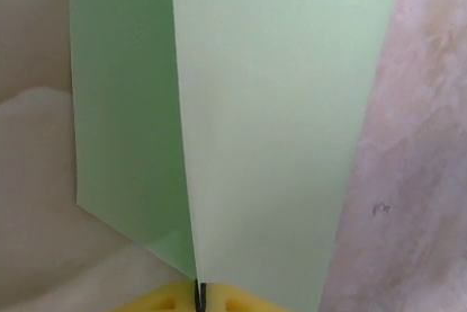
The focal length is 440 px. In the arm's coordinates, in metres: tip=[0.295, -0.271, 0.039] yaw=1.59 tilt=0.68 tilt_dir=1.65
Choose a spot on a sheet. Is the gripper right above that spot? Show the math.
Sheet: at (284, 97)
Where the gripper would land: (143, 254)
Error right in the picture ~ 0.046 m
Error up in the picture ~ 0.032 m
Picture right, in the arm's axes = (cos(yaw), sin(yaw)) = (cos(1.59), sin(1.59)) = (-0.019, 1.000)
Picture up, in the arm's axes = (-sin(yaw), cos(yaw)) = (-1.000, -0.019)
Move = error right * picture right + error up * picture up = 0.046 * (-0.019, 1.000) + 0.032 * (-1.000, -0.019) = (-0.033, 0.045) m
Goal = tip + move = (0.295, -0.271) + (-0.033, 0.045) = (0.262, -0.226) m
Length of the move = sqrt((-0.033)**2 + 0.045**2) = 0.056 m
Lined up (within 0.02 m)? 0.056 >= 0.02, so no
